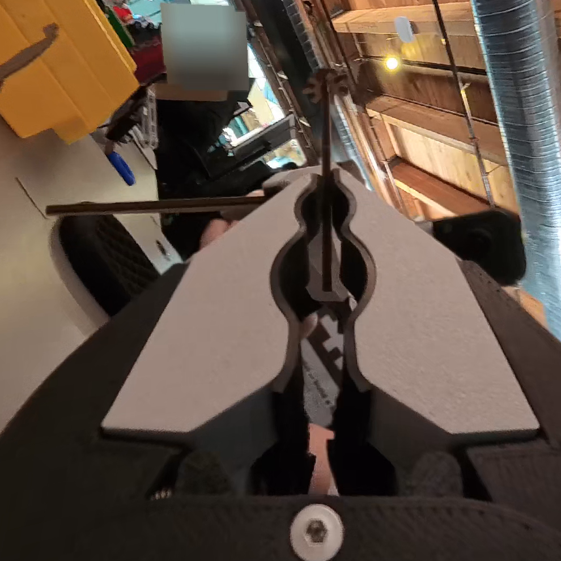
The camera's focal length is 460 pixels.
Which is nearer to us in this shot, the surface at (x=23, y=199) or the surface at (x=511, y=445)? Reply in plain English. Going with the surface at (x=511, y=445).
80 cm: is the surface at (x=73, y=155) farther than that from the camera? no
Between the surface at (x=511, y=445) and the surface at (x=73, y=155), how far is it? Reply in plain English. Just about 53.4 cm.
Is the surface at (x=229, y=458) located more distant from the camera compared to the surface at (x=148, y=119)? no
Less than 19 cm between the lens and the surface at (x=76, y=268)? no
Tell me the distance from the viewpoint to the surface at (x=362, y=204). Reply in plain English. It's 11.0 cm away.
